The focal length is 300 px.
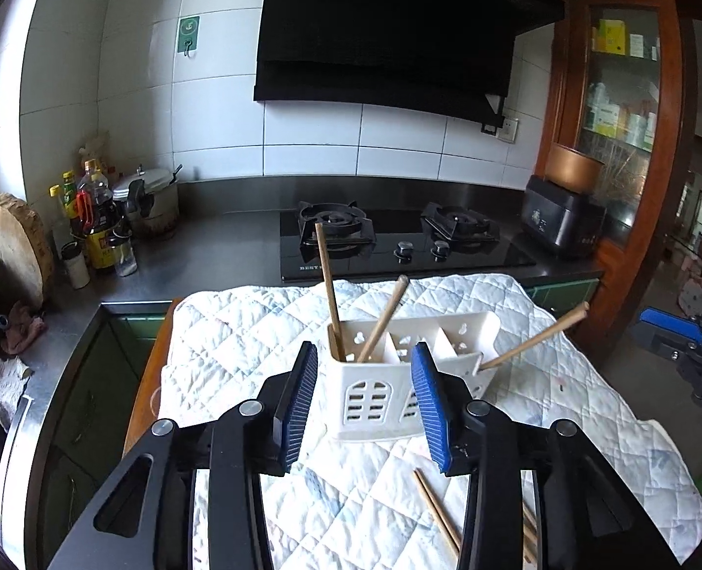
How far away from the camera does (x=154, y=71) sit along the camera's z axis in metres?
0.65

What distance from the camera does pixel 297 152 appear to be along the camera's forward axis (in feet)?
3.07

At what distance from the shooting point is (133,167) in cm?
80.4

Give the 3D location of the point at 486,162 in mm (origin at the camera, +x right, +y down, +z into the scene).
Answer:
(549, -499, 1081)

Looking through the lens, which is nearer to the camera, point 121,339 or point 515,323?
point 515,323

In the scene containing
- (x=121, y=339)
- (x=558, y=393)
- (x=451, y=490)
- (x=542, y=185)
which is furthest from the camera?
(x=542, y=185)

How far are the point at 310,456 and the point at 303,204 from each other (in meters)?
0.76

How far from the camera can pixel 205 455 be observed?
0.216 feet

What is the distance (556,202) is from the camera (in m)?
0.81

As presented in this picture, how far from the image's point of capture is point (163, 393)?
1.133 feet

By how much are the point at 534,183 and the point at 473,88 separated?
404 millimetres

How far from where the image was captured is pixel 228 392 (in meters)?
0.37

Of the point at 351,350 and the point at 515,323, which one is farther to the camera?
the point at 515,323

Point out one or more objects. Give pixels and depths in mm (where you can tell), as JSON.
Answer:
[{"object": "white slotted utensil caddy", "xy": [371, 399], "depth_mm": 279}, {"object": "round wooden board", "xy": [12, 245]}, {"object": "white quilted cloth", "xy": [243, 330], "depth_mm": 474}, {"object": "single chopstick", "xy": [533, 340], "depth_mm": 248}, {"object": "black appliance", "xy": [558, 221], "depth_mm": 815}, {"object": "two-burner gas hob", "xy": [400, 240]}]

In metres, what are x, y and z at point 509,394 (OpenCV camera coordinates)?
(0.234, 0.166, 0.388)

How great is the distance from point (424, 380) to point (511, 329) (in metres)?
0.50

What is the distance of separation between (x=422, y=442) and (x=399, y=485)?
0.216ft

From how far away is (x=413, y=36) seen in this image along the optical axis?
0.69 m
